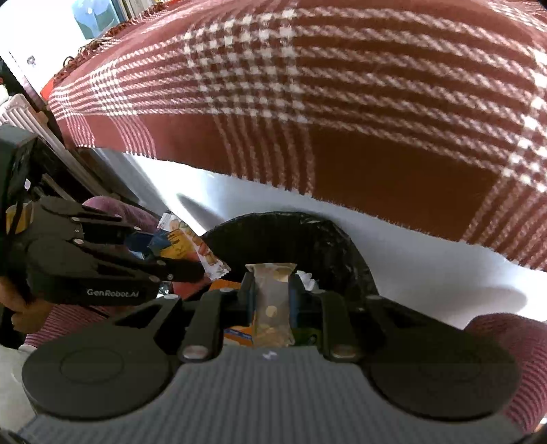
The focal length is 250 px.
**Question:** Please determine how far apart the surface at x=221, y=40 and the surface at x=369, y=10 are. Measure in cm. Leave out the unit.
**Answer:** 8.9

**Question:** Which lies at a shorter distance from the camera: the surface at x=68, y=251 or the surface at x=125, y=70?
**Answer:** surface at x=68, y=251

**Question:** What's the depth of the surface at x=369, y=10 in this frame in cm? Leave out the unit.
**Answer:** 7.9

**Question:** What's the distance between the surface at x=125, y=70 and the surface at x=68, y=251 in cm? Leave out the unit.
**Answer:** 18.0

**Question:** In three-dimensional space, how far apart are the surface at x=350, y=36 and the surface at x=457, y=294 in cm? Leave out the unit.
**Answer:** 34.5

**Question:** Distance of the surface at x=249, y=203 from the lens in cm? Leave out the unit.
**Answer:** 41.5

